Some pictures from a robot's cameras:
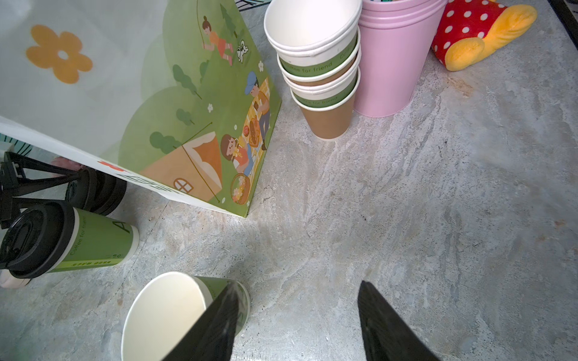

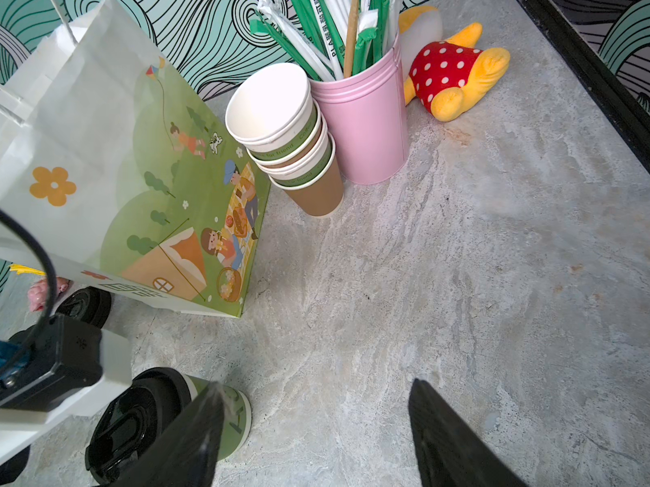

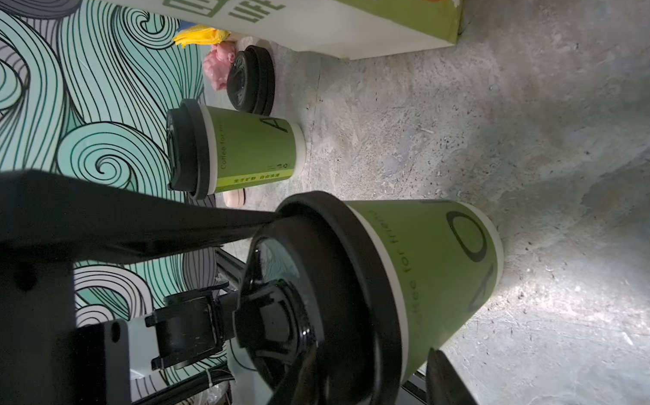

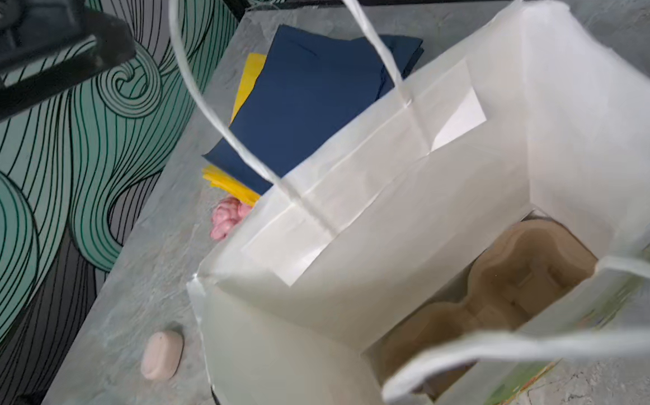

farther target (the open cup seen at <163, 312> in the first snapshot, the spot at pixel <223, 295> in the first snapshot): the open cup seen at <163, 312> in the first snapshot
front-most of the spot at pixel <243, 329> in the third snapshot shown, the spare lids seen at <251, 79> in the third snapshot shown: the spot at pixel <243, 329> in the third snapshot shown
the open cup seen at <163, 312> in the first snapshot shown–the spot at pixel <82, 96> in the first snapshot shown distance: 18 centimeters
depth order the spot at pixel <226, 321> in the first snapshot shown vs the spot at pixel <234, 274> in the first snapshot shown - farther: the spot at pixel <234, 274> in the first snapshot shown
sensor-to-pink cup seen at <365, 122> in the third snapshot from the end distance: 30 centimeters
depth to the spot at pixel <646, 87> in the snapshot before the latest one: 10 centimeters
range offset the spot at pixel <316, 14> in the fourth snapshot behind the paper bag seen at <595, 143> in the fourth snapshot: 52 centimeters
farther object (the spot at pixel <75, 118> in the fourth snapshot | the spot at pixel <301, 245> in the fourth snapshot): the spot at pixel <75, 118> in the fourth snapshot
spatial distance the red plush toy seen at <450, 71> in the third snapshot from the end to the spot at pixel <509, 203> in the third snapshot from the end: 17 centimeters
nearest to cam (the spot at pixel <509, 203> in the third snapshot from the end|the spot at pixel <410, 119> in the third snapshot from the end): the spot at pixel <509, 203> in the third snapshot from the end
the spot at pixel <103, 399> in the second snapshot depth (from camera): 14 centimeters
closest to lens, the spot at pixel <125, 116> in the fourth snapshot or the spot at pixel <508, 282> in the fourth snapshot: the spot at pixel <508, 282> in the fourth snapshot
